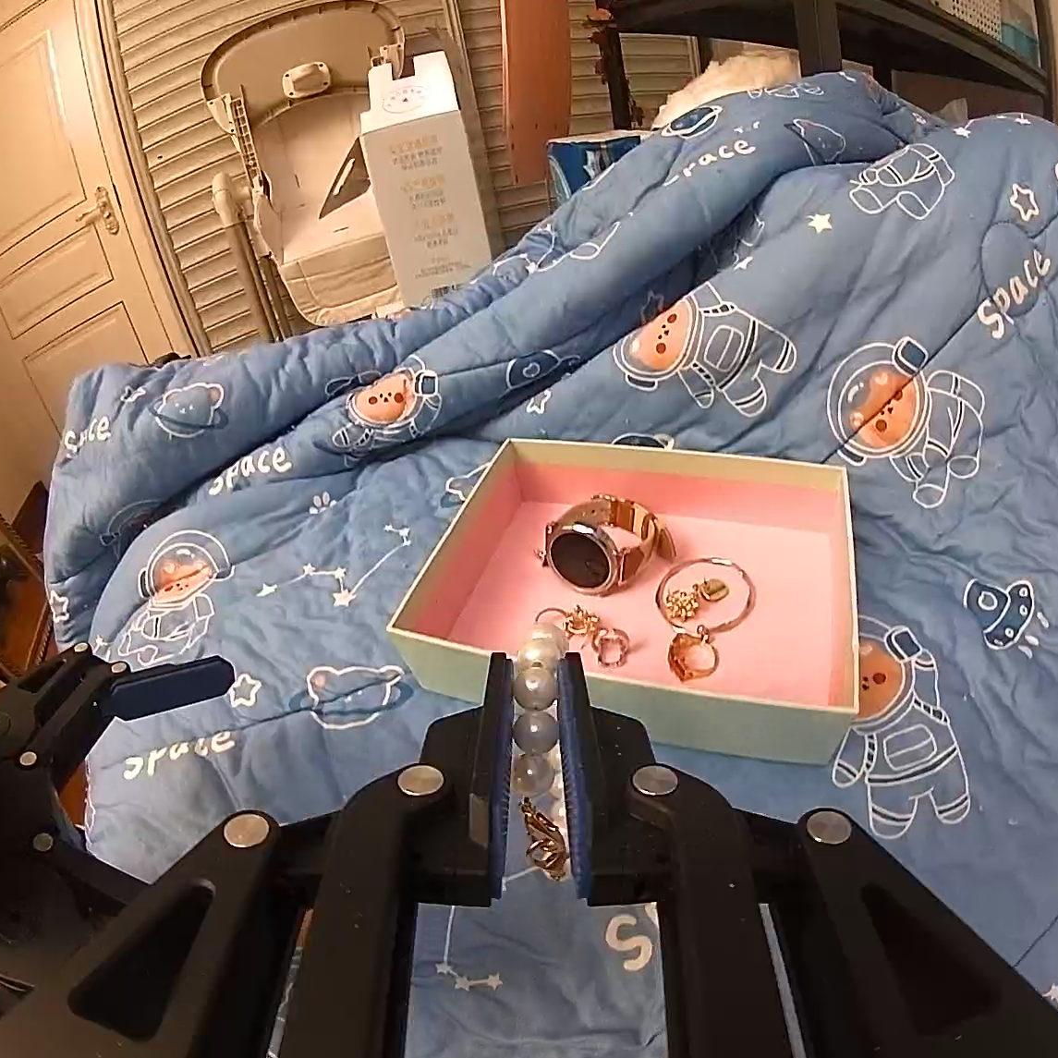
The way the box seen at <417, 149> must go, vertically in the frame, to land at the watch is down.
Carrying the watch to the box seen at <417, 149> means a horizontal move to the left in the frame.
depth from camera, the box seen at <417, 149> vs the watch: farther
